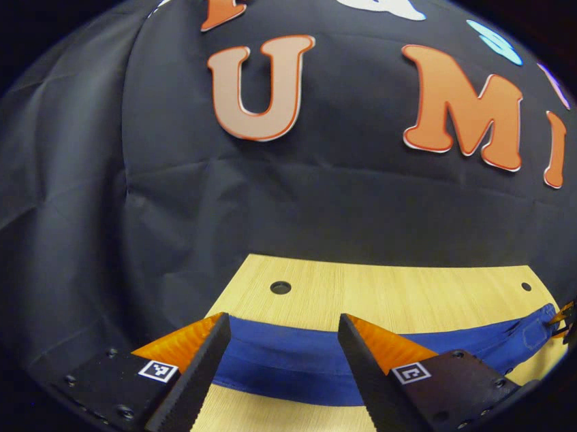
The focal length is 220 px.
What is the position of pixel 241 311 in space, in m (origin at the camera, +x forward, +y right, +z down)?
(0.395, -0.095, 0.218)

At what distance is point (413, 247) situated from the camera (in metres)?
0.515

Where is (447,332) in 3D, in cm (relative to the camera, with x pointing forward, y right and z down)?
(28.4, 31.7, 25.4)

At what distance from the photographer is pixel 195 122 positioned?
0.435 meters

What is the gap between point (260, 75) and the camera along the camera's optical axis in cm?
36.0

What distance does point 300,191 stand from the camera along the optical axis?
19.47 inches

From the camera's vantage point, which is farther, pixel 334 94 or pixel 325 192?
pixel 325 192

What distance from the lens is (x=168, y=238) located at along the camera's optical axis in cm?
57.3

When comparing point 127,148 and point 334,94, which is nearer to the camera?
point 334,94

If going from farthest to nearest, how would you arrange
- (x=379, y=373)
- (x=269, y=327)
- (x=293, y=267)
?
1. (x=293, y=267)
2. (x=269, y=327)
3. (x=379, y=373)

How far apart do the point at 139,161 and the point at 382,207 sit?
2.093 feet

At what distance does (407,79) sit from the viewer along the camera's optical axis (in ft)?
0.982

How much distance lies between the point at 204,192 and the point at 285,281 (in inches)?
12.89

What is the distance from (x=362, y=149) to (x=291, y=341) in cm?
42.9

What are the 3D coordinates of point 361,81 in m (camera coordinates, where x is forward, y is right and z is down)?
(0.327, 0.140, -0.298)

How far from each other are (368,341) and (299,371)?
236mm

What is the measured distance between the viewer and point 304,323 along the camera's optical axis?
0.363 meters

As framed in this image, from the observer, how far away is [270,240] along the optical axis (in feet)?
1.914

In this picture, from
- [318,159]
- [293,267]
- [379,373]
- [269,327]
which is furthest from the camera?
[293,267]

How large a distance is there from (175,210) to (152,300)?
381mm

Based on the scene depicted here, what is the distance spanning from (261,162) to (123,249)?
509 millimetres

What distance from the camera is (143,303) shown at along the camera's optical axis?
0.579 metres
